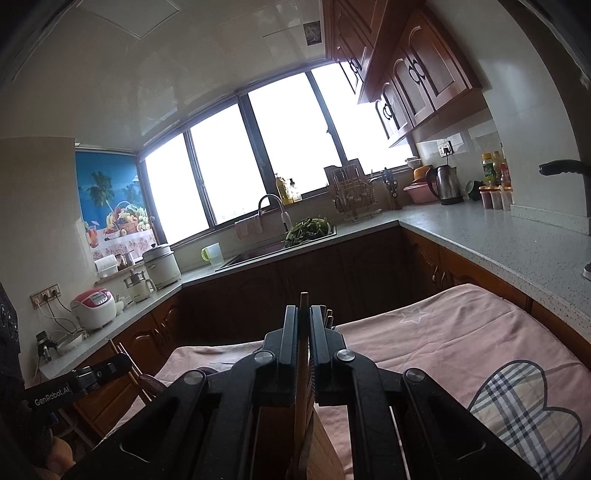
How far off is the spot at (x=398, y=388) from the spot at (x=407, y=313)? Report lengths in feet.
approximately 1.3 ft
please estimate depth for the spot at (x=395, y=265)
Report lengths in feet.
approximately 3.9 ft
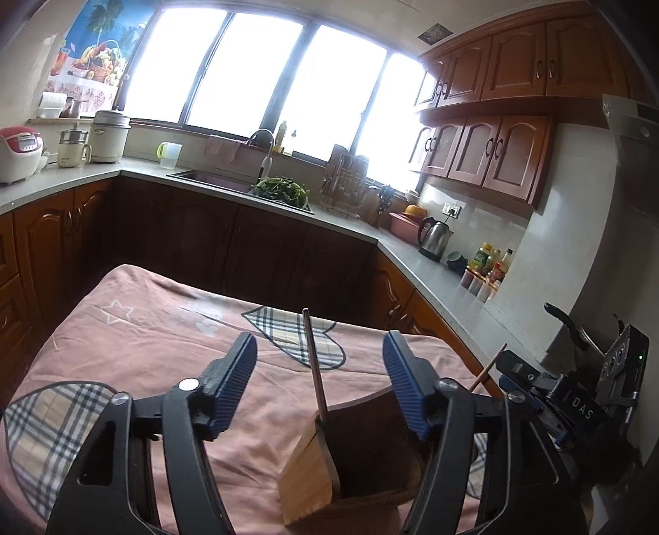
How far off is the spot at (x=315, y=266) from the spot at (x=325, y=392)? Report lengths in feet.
approximately 3.2 ft
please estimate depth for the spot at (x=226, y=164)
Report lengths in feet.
approximately 5.0 ft
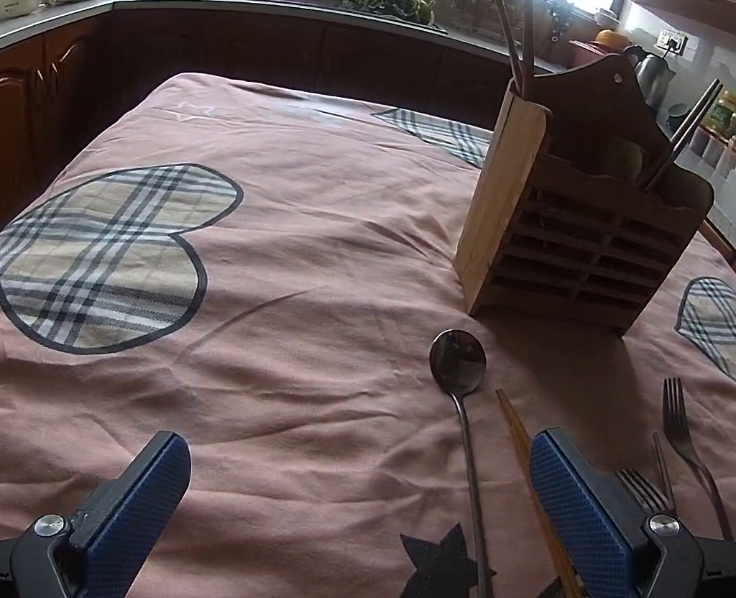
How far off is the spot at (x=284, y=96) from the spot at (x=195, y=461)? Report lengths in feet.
approximately 1.6 ft
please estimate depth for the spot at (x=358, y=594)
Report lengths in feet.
approximately 0.5 ft
